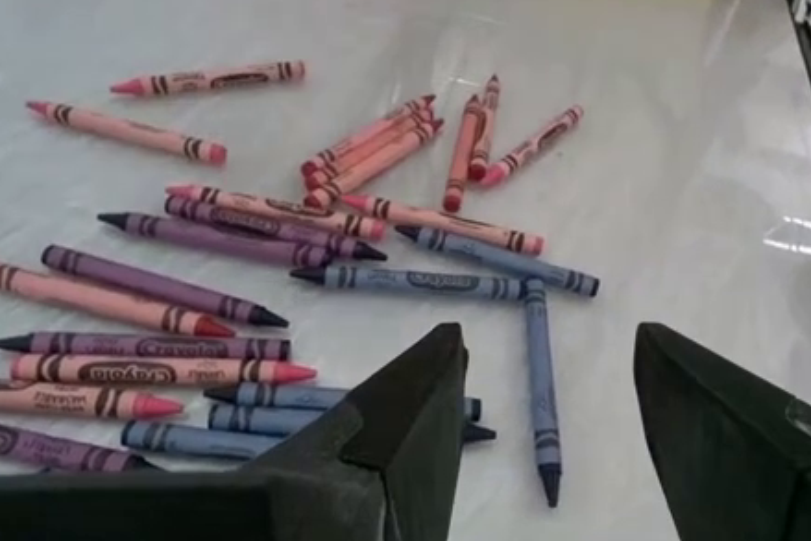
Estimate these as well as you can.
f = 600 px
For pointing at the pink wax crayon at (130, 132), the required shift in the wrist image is up.
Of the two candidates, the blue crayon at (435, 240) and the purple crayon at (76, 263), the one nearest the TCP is the blue crayon.
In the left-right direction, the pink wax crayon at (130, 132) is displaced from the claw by 176 mm left.
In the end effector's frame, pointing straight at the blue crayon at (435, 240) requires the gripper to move down.
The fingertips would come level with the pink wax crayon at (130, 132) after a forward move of 174 mm.
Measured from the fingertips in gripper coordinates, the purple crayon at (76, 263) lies 163 mm left, 23 mm down and 105 mm forward.
